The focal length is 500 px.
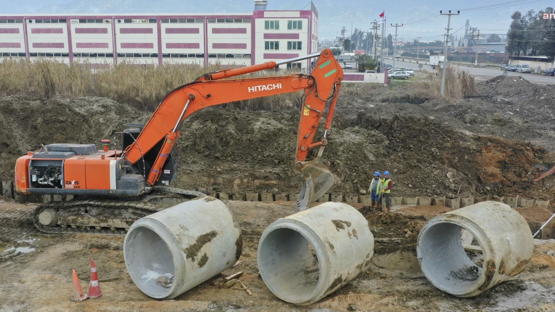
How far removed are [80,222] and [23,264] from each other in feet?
6.83

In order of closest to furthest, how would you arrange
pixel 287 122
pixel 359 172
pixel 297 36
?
pixel 359 172, pixel 287 122, pixel 297 36

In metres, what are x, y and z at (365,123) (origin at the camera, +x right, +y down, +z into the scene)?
(3.76, -1.40, 21.68)

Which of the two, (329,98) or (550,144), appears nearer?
(329,98)

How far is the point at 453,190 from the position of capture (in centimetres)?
1568

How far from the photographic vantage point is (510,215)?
8.35 meters

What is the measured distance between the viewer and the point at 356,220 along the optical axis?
839 cm

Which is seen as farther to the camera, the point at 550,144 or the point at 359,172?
the point at 550,144

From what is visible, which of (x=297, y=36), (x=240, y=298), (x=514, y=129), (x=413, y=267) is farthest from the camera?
(x=297, y=36)

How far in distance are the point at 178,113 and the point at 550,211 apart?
10429 millimetres

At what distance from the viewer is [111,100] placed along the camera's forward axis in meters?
23.0

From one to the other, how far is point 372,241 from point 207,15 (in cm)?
4642

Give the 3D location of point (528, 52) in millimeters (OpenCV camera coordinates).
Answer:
(34341, -14237, 70638)

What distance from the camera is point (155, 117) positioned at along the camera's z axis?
1142 centimetres

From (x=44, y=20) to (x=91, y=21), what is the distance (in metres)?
5.25

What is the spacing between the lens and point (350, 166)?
1686 centimetres

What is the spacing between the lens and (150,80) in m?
25.3

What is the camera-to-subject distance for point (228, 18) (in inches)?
2029

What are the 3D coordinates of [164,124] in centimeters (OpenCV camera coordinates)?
(-258, -71, 1148)

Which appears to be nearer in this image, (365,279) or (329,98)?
(365,279)

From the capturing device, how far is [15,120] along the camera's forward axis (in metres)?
20.1

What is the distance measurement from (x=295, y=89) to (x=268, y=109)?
48.4 ft

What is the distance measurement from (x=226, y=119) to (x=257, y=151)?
104 inches
